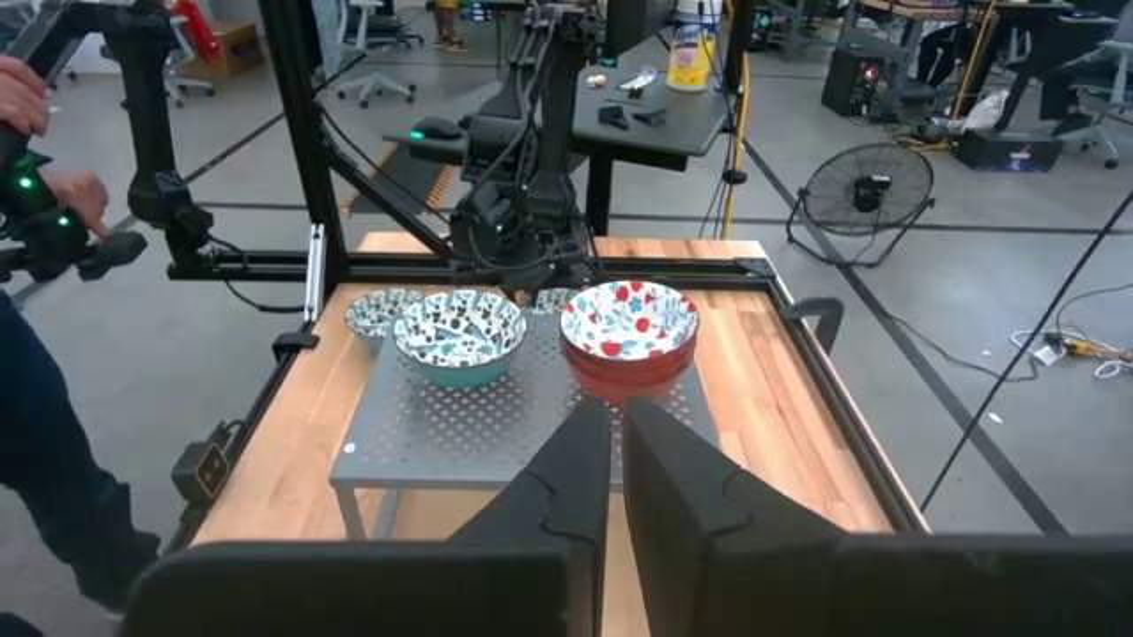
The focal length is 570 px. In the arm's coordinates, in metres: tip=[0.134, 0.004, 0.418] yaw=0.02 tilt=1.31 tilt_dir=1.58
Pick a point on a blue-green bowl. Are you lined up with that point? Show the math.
Blue-green bowl: pixel (462, 328)
Spot straight below the gripper: below the image
Error right in the image: about -0.096 m
Error up in the image: about 0.364 m
Image right, in the arm's axes = (cos(yaw), sin(yaw)) = (cos(0.02), sin(0.02)) = (1.000, 0.020)
Image up, in the arm's axes = (-sin(yaw), cos(yaw)) = (-0.020, 1.000)
Move = error right * image right + error up * image up = -0.096 * (1.000, 0.020) + 0.364 * (-0.020, 1.000) = (-0.103, 0.362) m
Goal = tip + move = (0.134, 0.004) + (-0.103, 0.362) = (0.031, 0.366) m
Distance to move = sqrt((-0.103)^2 + 0.362^2) = 0.376 m
Lined up (within 0.02 m)? 0.376 >= 0.02, so no
